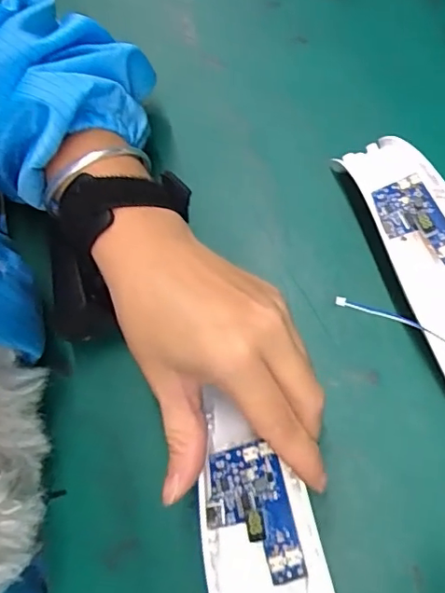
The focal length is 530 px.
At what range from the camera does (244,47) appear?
0.40m

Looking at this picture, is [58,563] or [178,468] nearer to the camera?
[178,468]

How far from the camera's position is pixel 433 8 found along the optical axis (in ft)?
1.24

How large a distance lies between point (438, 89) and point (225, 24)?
0.573 feet

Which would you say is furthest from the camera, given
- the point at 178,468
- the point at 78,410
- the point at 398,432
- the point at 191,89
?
the point at 191,89

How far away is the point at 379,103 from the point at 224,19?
143 millimetres

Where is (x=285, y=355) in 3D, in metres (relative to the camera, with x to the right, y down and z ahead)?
(0.029, 0.025, 0.243)

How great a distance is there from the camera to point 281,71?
385 mm

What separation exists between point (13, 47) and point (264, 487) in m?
0.25

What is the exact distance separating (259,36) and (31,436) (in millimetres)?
311

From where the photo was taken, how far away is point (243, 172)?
371 millimetres

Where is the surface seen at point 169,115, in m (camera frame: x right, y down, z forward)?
(-0.038, -0.135, 0.393)

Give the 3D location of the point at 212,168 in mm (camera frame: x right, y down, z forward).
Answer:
(-6, -92, 375)

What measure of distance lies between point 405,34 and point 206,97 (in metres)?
0.16

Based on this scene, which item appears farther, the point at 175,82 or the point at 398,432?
the point at 175,82

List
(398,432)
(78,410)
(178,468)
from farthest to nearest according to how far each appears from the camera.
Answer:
(78,410)
(398,432)
(178,468)

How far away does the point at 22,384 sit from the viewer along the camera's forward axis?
29.4 centimetres

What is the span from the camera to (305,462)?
247 millimetres

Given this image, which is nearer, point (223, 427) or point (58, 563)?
point (223, 427)

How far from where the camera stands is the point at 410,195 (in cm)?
28.7

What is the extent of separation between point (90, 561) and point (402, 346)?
20.0 cm

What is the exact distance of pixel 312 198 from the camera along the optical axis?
0.35 metres

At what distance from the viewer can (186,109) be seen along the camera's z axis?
15.46 inches
